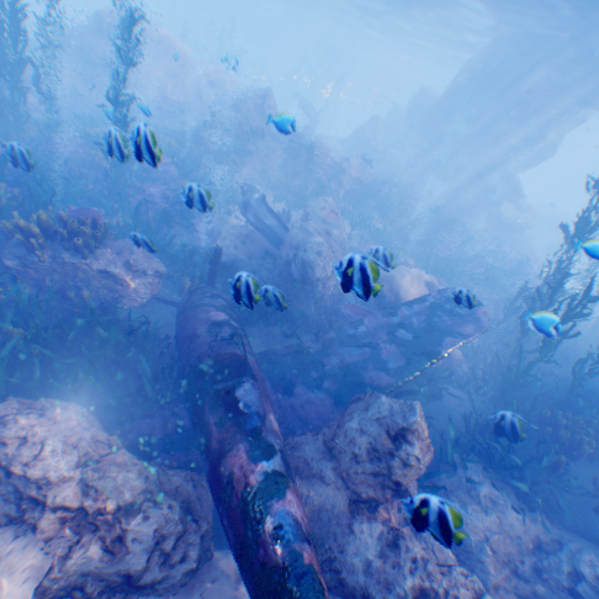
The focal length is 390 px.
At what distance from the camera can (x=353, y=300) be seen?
14491 millimetres

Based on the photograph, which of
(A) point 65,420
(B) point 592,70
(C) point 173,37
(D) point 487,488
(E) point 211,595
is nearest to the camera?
(E) point 211,595

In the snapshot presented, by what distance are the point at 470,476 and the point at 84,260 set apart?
9430 mm

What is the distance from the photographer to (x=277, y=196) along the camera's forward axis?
18.9m

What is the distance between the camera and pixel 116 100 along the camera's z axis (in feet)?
40.0

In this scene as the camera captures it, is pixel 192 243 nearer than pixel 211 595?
No

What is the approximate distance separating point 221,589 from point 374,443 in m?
2.65

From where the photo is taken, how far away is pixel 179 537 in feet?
16.3

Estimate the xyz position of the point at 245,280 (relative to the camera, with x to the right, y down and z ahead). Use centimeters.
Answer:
(-69, -26, 531)

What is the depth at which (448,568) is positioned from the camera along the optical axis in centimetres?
524

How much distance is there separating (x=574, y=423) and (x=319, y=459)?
7.13m

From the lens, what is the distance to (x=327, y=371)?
8512mm

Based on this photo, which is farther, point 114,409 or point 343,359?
point 343,359

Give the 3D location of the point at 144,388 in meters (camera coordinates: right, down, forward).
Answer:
(-2.91, 1.69, 7.74)

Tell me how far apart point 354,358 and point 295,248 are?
4.63 meters

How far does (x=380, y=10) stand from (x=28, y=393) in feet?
131

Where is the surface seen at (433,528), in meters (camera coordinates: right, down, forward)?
(1.22, 2.05, 3.49)

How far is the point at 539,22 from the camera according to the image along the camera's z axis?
69.9 feet

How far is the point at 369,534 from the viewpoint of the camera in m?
5.40

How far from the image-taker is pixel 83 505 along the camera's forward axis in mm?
4800

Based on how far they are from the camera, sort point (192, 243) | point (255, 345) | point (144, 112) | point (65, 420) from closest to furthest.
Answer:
point (65, 420) < point (255, 345) < point (144, 112) < point (192, 243)

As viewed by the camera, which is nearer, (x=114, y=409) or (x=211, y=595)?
(x=211, y=595)

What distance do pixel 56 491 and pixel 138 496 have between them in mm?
878
